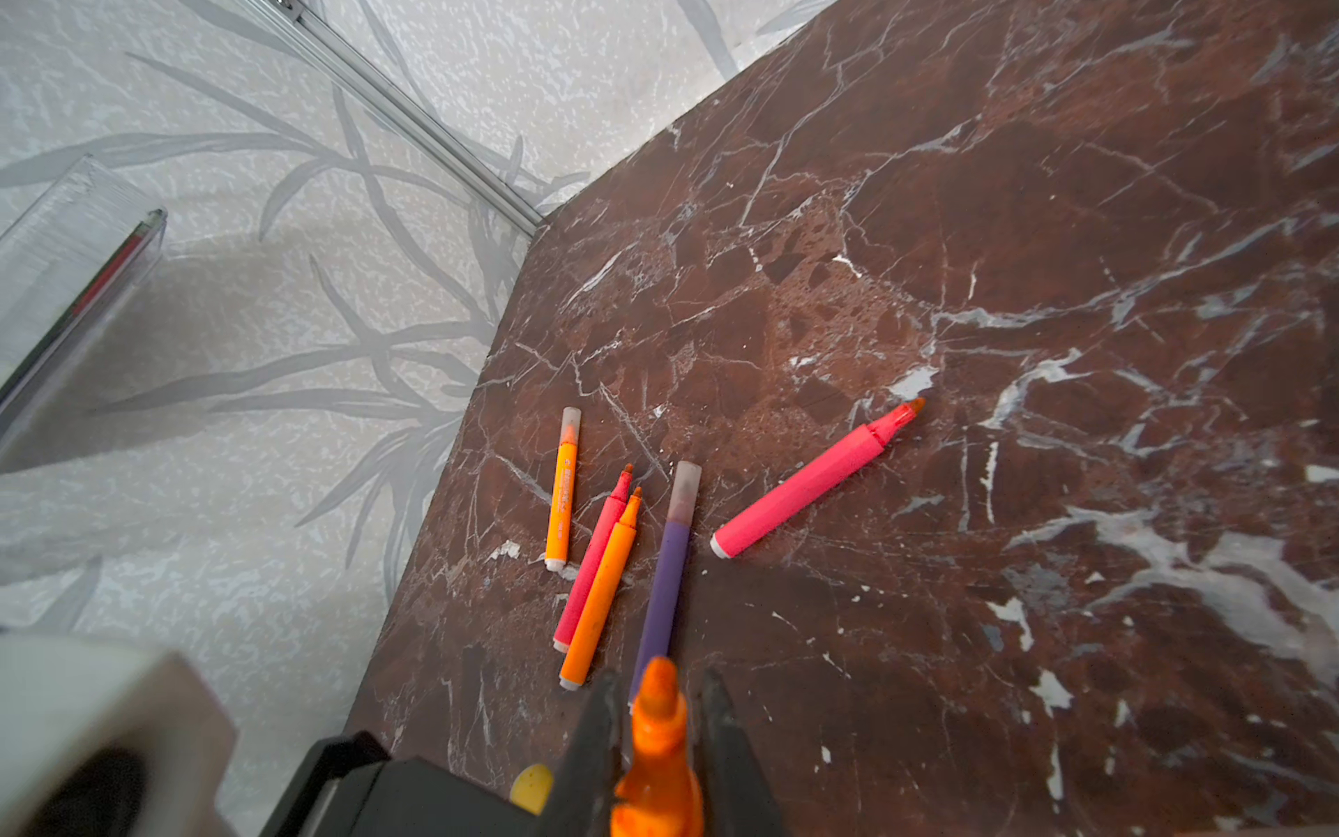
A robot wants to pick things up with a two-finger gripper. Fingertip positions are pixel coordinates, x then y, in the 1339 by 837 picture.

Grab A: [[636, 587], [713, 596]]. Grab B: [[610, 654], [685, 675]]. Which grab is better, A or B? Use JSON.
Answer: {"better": "A", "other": "slips"}

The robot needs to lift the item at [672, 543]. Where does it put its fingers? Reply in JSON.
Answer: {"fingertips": [[651, 557], [709, 561]]}

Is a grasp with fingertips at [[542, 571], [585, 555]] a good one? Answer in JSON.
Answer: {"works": false, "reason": "off_balance"}

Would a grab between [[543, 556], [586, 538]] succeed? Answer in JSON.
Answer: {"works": false, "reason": "off_balance"}

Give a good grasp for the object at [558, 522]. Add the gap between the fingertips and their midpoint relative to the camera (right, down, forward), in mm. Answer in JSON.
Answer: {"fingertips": [[552, 481], [591, 467]], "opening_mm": 52, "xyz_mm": [-67, 41, 391]}

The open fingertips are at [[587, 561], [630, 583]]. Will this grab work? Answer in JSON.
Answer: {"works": true}

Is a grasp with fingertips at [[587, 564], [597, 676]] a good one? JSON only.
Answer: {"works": false, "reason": "slips"}

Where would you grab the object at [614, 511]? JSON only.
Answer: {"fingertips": [[575, 558], [630, 633]]}

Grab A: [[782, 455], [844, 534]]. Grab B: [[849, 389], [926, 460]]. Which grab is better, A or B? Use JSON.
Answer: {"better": "A", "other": "off_balance"}

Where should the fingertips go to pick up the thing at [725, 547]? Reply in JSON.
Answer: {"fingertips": [[801, 460], [833, 516]]}

